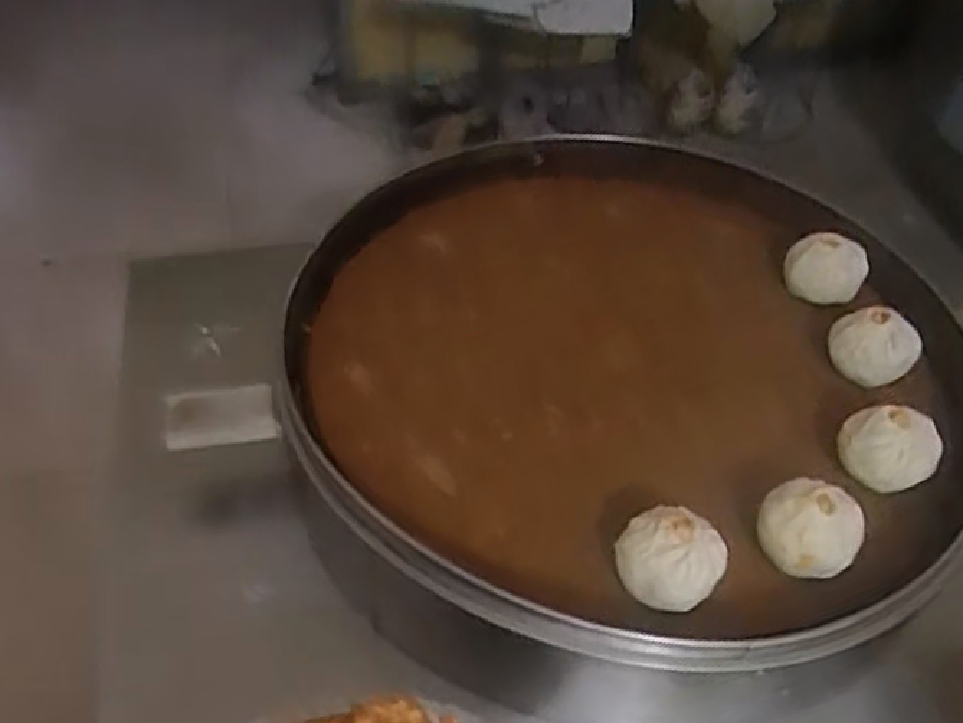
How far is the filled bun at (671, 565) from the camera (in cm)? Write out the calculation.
Endpoints: (614, 558), (728, 558)
True span ~ 6.6 cm
Span in pixels = 728 - 614 = 114 px
Focal length ~ 930 px
Depth = focal length * true span / span in pixels = 930 * 6.6 / 114 = 53.8 cm
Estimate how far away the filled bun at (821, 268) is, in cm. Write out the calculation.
Endpoints: (782, 268), (870, 268)
True span ~ 6.8 cm
Span in pixels = 870 - 782 = 88 px
Depth = focal length * true span / span in pixels = 930 * 6.8 / 88 = 71.9 cm
